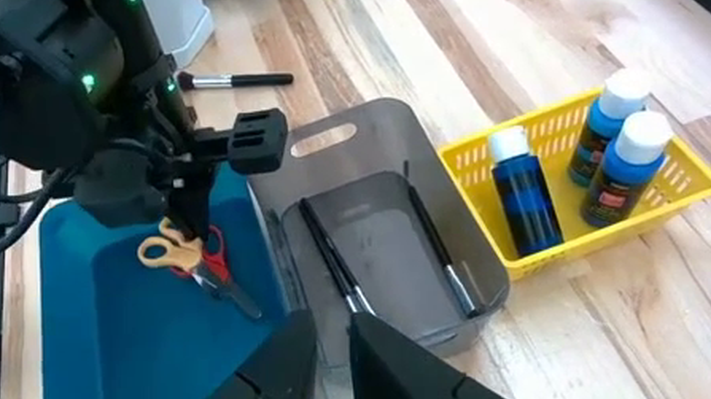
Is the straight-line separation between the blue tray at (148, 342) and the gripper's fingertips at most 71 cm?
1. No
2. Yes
2
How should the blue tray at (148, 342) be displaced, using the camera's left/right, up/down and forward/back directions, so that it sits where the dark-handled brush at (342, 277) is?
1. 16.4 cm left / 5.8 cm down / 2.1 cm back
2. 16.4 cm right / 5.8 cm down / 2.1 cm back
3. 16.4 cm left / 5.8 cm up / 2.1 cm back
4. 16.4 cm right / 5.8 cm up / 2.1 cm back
4
